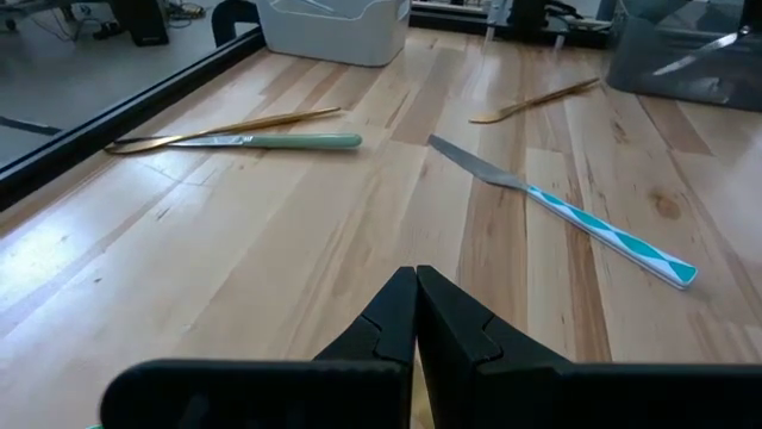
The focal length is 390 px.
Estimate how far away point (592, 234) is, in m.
0.274
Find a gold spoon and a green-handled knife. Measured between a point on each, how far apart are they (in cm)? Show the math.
Gold spoon: pixel (488, 118), depth ~ 41.0 cm
Green-handled knife: pixel (679, 273), depth ~ 23.8 cm
Offset across the image ~ 15.8 cm
Depth offset = 41.0 - 23.8 = 17.2 cm
Total distance = sqrt(offset across the image**2 + depth offset**2) = sqrt(15.8**2 + 17.2**2) = 23.4 cm
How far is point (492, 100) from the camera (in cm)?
44.4
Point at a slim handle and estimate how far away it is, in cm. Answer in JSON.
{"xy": [655, 260], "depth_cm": 24.7}
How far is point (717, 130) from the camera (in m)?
0.406
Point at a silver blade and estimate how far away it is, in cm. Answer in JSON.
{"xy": [495, 176], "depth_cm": 32.6}
